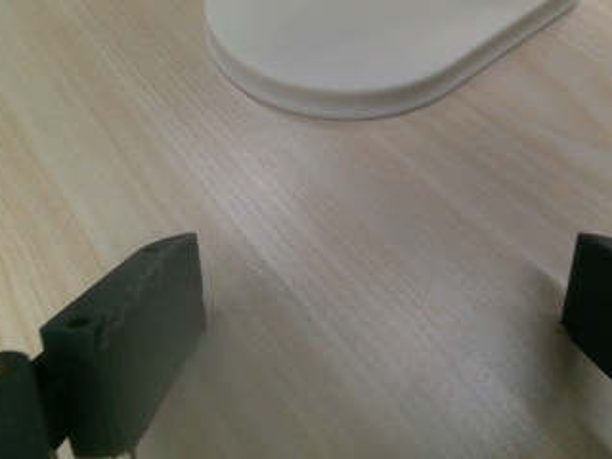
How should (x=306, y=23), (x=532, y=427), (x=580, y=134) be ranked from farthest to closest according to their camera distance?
(x=306, y=23) → (x=580, y=134) → (x=532, y=427)

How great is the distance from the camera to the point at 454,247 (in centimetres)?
10.7

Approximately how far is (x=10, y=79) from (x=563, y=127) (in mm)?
183

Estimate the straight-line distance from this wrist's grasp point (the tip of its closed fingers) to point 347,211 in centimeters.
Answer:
1.5

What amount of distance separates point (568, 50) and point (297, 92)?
96mm

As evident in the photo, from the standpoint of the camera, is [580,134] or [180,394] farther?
[580,134]

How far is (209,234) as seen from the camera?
0.116m

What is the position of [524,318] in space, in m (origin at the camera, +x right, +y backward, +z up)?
(0.053, -0.096, -0.022)

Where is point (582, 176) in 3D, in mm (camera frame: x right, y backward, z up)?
(80, -113, 15)

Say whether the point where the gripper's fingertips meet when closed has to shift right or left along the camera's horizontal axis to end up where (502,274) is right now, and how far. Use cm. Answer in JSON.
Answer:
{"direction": "right", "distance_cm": 3.1}

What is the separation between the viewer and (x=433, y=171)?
0.389 ft

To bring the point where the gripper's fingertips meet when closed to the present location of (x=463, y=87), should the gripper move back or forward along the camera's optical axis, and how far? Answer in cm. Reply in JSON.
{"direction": "forward", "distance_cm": 2.0}

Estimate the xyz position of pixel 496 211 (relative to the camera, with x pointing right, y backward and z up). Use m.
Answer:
(0.053, -0.110, 0.005)

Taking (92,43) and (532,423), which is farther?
(92,43)

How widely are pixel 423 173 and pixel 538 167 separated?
34 millimetres

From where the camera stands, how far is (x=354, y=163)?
0.402 ft

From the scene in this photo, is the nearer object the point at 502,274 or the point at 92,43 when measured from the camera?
the point at 502,274

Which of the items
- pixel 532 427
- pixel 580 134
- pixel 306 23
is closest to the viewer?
pixel 532 427

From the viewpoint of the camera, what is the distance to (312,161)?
12.4 centimetres

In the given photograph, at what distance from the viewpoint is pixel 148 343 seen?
0.227 ft

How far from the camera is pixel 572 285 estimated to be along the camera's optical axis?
81 millimetres

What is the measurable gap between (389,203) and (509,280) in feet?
0.123

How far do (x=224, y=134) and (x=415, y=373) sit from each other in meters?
0.089

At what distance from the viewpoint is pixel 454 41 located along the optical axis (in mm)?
130

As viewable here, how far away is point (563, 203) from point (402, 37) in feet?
0.238

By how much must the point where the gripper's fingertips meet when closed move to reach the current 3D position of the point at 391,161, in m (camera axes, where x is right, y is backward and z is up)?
(0.006, -0.011, 0.027)

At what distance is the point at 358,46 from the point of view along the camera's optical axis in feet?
0.436
